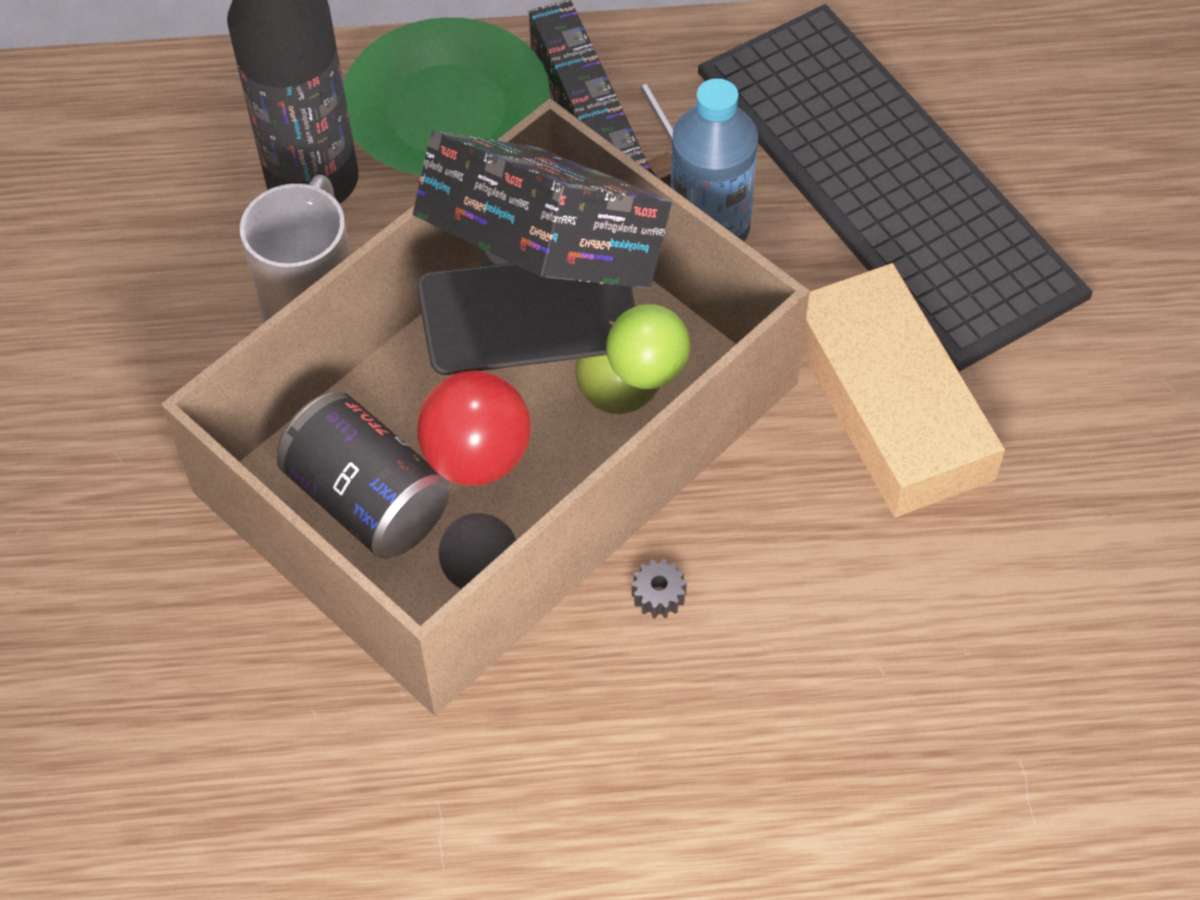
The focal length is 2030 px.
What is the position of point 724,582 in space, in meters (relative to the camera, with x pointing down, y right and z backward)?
(0.095, 0.089, -1.454)

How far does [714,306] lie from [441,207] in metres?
0.235

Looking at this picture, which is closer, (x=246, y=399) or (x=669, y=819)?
(x=669, y=819)

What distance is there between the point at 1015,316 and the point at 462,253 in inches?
16.81

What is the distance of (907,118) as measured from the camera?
1655 millimetres

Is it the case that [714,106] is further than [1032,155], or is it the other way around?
[1032,155]

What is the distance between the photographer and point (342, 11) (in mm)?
2051

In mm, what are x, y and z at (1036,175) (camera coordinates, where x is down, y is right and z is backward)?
(-222, 354, -1644)

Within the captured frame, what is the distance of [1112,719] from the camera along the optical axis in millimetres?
1395

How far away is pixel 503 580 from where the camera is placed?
1.343 m

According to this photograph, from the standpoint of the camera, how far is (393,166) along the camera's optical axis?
163.0cm

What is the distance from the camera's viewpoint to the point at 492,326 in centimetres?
144.3

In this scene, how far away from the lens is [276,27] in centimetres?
146.2

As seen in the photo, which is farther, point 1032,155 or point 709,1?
point 709,1

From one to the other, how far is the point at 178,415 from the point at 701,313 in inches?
16.35

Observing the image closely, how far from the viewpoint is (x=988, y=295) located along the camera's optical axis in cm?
156.2

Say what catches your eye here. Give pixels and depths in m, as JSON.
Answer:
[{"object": "plate", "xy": [440, 87], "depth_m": 1.695}, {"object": "can", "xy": [362, 474], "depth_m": 1.416}]

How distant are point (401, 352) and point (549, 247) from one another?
0.252 meters
